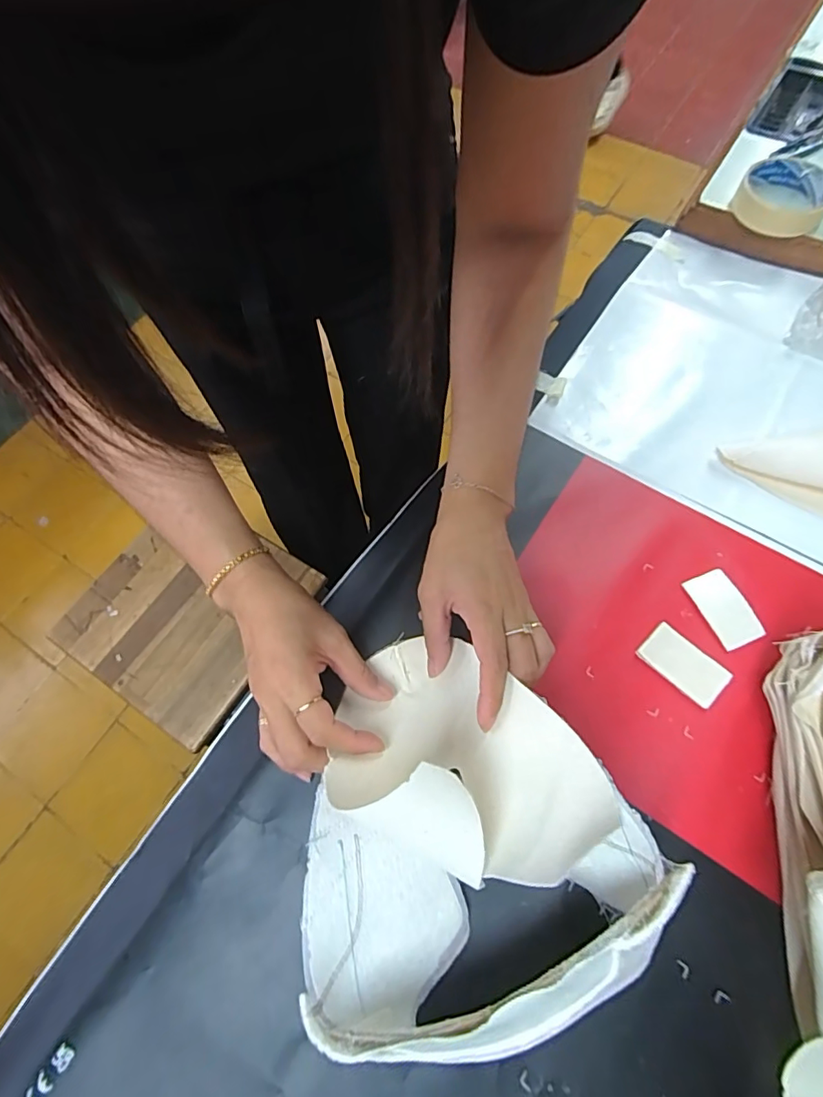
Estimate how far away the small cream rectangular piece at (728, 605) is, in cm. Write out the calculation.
Edges: (701, 574), (749, 644)
Physical span ≈ 6.3 cm
Span in the image = √((749 − 701)² + (644 − 574)²) = 85 px
Focal length ≈ 510 px
Depth = focal length × physical span ÷ span in the image = 510 × 6.3 ÷ 85 = 37.8 cm
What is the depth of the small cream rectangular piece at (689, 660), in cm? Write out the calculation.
Edges: (646, 638), (720, 694)
Physical span ≈ 6.6 cm
Span in the image = √((720 − 646)² + (694 − 638)²) = 93 px
Depth = focal length × physical span ÷ span in the image = 510 × 6.6 ÷ 93 = 36.2 cm
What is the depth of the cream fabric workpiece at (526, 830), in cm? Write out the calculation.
Edges: (458, 639), (458, 1065)
Physical span ≈ 22.8 cm
Span in the image = 1065 − 639 = 426 px
Depth = focal length × physical span ÷ span in the image = 510 × 22.8 ÷ 426 = 27.3 cm
